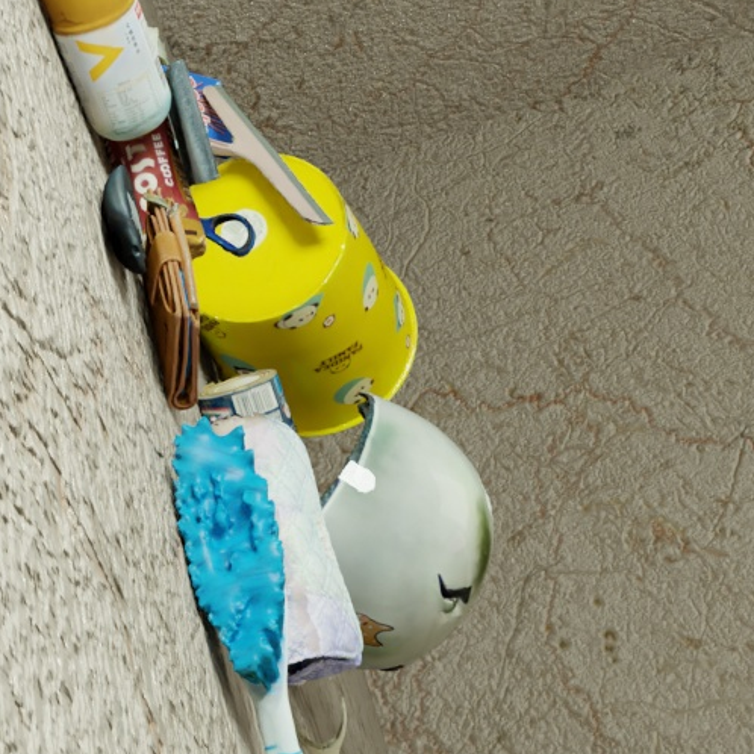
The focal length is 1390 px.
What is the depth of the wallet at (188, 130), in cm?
111.6
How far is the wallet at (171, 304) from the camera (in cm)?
100.5
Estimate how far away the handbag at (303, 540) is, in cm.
105.3
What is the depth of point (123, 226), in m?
0.95
